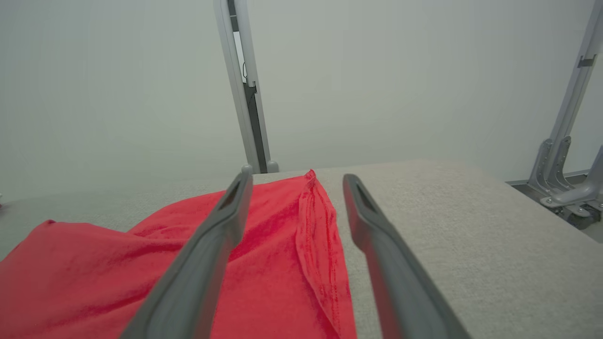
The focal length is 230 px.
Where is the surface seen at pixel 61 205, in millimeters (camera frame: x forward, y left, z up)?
(413, 450, -35)

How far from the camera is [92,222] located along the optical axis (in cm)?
34.0

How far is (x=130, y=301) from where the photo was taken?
0.200 m

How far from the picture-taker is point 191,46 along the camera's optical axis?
623 mm

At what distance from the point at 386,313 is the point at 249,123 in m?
0.736

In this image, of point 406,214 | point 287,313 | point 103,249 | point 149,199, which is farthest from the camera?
point 149,199

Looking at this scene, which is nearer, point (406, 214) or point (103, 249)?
point (103, 249)

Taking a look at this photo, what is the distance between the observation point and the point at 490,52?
64.9 cm

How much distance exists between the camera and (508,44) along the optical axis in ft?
2.094

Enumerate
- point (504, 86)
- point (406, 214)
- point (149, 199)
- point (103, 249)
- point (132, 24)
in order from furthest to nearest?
1. point (504, 86)
2. point (132, 24)
3. point (149, 199)
4. point (406, 214)
5. point (103, 249)

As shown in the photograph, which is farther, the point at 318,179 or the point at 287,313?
the point at 318,179

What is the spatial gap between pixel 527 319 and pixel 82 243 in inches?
15.96

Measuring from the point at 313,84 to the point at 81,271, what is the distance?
0.656 m

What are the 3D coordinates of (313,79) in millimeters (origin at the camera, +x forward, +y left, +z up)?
(678, -31, 315)

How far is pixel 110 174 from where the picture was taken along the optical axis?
786mm

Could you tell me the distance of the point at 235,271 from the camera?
0.735 ft

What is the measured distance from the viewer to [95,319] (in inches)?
7.23

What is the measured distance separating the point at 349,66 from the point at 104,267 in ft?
2.292

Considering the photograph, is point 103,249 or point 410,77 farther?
point 410,77

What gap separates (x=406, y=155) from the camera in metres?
0.795

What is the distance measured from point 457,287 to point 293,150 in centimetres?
64.1

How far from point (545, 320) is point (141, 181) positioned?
38.88 inches

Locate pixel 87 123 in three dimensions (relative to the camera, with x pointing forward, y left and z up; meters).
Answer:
(0.704, 0.676, 0.200)
